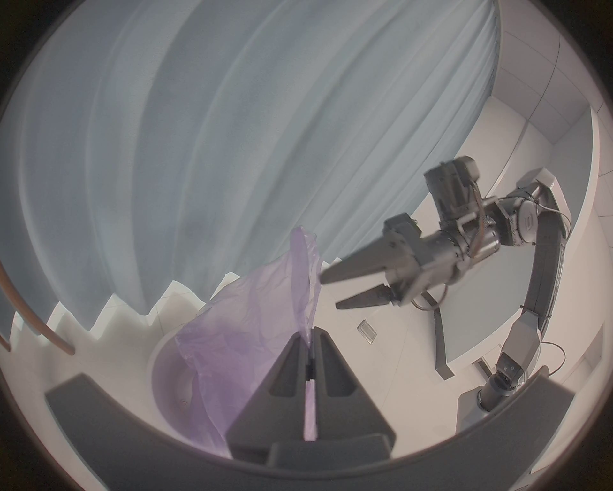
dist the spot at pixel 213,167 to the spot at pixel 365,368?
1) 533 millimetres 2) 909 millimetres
2
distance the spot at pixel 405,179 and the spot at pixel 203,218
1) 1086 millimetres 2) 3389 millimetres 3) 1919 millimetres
1
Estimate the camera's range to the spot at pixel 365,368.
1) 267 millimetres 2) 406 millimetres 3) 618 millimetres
3
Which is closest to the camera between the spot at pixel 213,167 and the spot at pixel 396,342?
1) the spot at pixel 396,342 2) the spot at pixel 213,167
2
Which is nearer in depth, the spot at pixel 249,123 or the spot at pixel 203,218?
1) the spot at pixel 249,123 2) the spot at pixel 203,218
1
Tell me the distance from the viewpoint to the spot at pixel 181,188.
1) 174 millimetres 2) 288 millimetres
2
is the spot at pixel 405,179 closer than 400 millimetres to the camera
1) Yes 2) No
2
